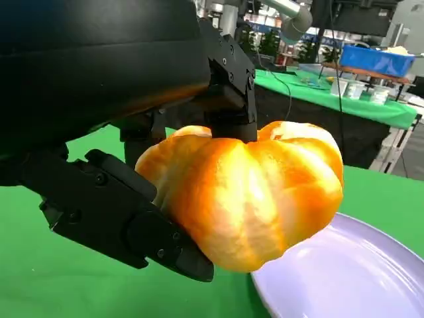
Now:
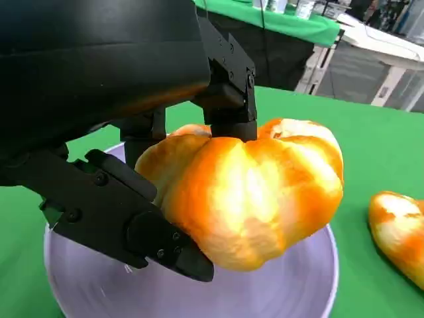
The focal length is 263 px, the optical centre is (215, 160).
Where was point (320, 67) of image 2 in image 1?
[397, 147]
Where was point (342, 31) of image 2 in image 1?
[420, 115]
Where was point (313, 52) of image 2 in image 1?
[389, 133]
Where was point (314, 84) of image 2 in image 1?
[390, 162]
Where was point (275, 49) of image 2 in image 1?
[350, 129]
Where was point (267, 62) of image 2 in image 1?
[343, 140]
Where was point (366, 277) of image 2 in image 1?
out of view
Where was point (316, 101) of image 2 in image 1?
[406, 183]
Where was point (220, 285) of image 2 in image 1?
out of view
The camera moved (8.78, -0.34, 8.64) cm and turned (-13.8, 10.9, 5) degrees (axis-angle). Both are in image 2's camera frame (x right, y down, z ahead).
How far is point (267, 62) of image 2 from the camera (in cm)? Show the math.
Match in image 1: (343, 140)
Lens distortion: small
Without the rotation = (343, 140) rotated by (13.8, -10.9, -5) degrees = (286, 69)
Shift in x = 286 − 267 = 19 px
Pixels from centre = 286 − 215 = 71 px
Depth = (focal length × move right − pixels from centre × move ahead) / shift = (263 × 8.78 − 71 × 8.64) / 19 = (2309.14 − 613.44) / 19 = 1695.7 / 19 = 89.2 cm
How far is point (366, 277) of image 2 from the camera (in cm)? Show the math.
Match in image 1: out of view, so can't triangulate
Estimated depth ≈ 19.7 cm
